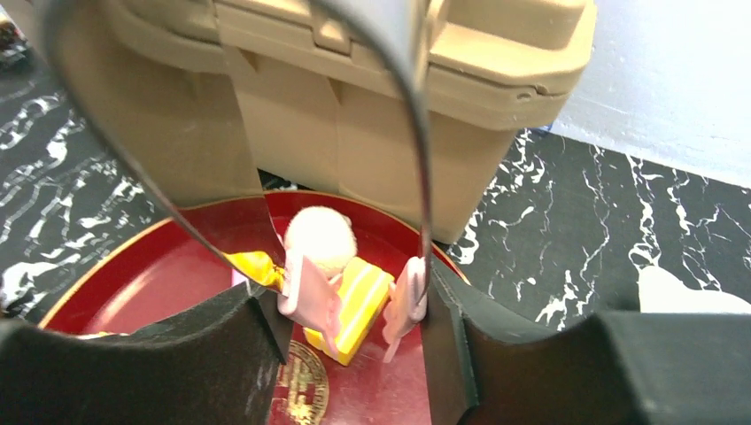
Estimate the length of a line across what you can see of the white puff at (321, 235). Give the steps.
Real span ≈ 5.3 cm
Edges: (294, 217), (352, 257)
Span in the image = sqrt((352 - 294)^2 + (257 - 217)^2) = 70 px
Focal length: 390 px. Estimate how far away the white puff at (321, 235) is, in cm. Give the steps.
Distance from the camera = focal length * real span / span in the image = 390 * 5.3 / 70 = 29.5 cm
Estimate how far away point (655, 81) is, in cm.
36.6
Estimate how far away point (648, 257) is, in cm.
33.4
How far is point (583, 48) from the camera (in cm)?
16.9
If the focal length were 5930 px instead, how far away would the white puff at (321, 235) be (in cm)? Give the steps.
Distance from the camera = focal length * real span / span in the image = 5930 * 5.3 / 70 = 449.0 cm
